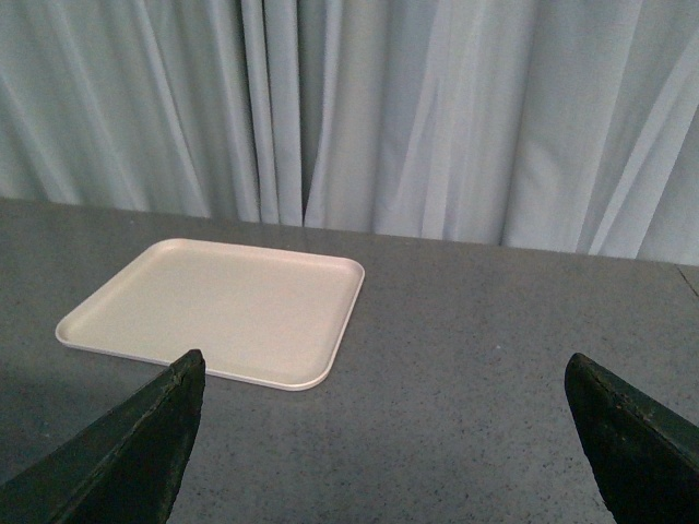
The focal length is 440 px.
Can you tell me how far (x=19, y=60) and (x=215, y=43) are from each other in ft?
1.130

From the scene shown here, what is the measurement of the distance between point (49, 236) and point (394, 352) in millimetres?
582

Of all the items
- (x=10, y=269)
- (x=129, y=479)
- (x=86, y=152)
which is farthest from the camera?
(x=86, y=152)

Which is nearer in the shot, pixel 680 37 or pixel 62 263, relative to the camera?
pixel 680 37

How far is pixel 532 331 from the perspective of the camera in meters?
0.477

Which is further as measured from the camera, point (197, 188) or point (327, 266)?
point (197, 188)

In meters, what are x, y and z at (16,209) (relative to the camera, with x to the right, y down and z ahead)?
(-0.595, -0.104, 0.769)

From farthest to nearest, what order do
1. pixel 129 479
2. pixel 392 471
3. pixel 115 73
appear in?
pixel 115 73 > pixel 392 471 > pixel 129 479

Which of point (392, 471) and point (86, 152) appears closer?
point (392, 471)

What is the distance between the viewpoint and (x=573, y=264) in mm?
600

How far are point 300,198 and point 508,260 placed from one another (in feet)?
1.046

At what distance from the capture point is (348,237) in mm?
672

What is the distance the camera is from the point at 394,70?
0.533m

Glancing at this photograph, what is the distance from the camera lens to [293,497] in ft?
1.056

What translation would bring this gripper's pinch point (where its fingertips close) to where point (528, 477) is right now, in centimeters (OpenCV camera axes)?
(13.0, 14.0, 23.3)

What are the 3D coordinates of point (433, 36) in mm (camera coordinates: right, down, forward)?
(93, -258, 483)

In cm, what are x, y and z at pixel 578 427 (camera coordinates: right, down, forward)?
(5.0, 3.5, 9.5)

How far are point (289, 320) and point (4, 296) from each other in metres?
0.365

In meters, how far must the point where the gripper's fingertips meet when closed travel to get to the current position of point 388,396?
0.318

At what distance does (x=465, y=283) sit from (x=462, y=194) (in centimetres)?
13.1

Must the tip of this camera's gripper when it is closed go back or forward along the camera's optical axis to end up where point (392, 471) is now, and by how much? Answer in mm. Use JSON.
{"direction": "forward", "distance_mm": 239}

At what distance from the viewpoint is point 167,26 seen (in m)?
0.575

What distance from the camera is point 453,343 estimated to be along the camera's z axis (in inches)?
18.19

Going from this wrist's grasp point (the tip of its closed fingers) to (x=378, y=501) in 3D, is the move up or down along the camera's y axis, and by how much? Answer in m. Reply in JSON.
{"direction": "down", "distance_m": 0.150}

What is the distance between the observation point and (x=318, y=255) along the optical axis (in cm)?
59.9

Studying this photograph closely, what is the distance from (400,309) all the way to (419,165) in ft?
0.665

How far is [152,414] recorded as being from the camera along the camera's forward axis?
7.6cm
